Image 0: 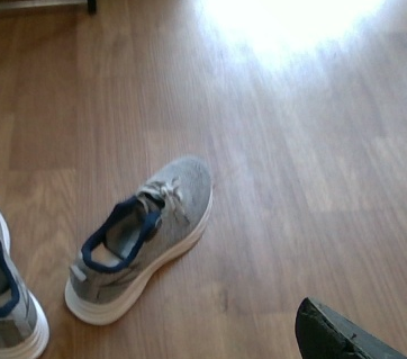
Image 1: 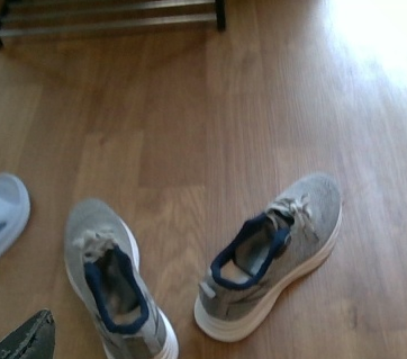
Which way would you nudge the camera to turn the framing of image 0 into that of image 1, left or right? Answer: left
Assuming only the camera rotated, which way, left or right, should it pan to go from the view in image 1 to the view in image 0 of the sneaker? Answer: right
